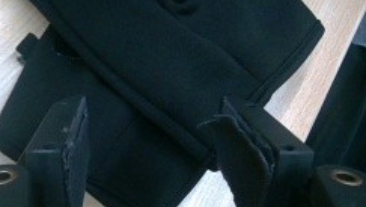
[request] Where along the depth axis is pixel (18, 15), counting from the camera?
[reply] Pixel (18, 15) sits about 14.9 centimetres away.
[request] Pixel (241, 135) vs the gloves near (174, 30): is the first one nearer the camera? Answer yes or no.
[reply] yes
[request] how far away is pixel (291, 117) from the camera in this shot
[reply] About 18.2 centimetres from the camera.
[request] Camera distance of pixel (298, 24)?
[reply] It's 18.3 centimetres away.
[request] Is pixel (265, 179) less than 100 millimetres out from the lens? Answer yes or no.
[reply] yes
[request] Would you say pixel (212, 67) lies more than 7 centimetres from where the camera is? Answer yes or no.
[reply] yes
